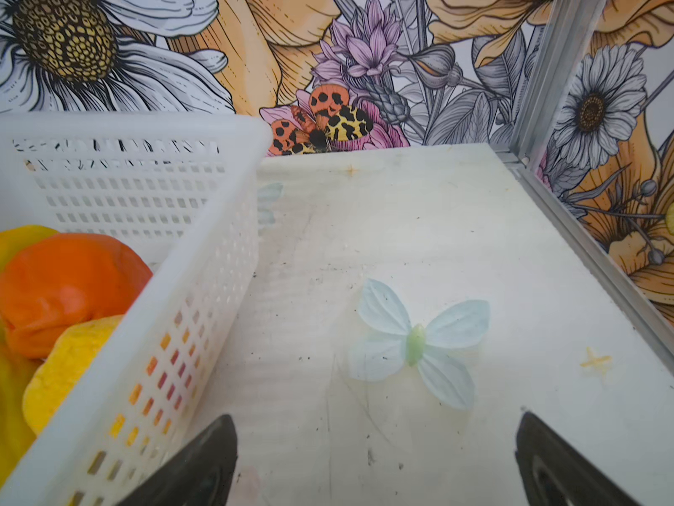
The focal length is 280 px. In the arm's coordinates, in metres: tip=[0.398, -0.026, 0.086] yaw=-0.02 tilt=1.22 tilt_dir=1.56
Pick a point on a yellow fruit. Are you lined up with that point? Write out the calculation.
Yellow fruit: pixel (76, 348)
Where the gripper would land if it went straight down: (376, 478)
Error right in the image ~ -0.149 m
Error up in the image ~ 0.044 m
Image right, in the arm's axes = (cos(yaw), sin(yaw)) = (cos(-0.02), sin(-0.02)) = (1.000, -0.020)
Image up, in the arm's axes = (-sin(yaw), cos(yaw)) = (0.020, 1.000)
Move = error right * image right + error up * image up = -0.149 * (1.000, -0.020) + 0.044 * (0.020, 1.000) = (-0.148, 0.047) m
Goal = tip + move = (0.398, -0.026) + (-0.148, 0.047) = (0.250, 0.021) m
Distance to move = sqrt((-0.148)**2 + 0.047**2) = 0.155 m
Lined up (within 0.02 m)? 0.155 >= 0.02, so no
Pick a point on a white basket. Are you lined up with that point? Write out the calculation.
White basket: pixel (124, 176)
Where the gripper would land if it went straight down: (376, 478)
Error right in the image ~ -0.199 m
Error up in the image ~ 0.179 m
Image right, in the arm's axes = (cos(yaw), sin(yaw)) = (cos(-0.02), sin(-0.02)) = (1.000, -0.020)
Image up, in the arm's axes = (-sin(yaw), cos(yaw)) = (0.020, 1.000)
Move = error right * image right + error up * image up = -0.199 * (1.000, -0.020) + 0.179 * (0.020, 1.000) = (-0.195, 0.183) m
Goal = tip + move = (0.398, -0.026) + (-0.195, 0.183) = (0.203, 0.157) m
Distance to move = sqrt((-0.195)**2 + 0.183**2) = 0.267 m
Lined up (within 0.02 m)? 0.267 >= 0.02, so no
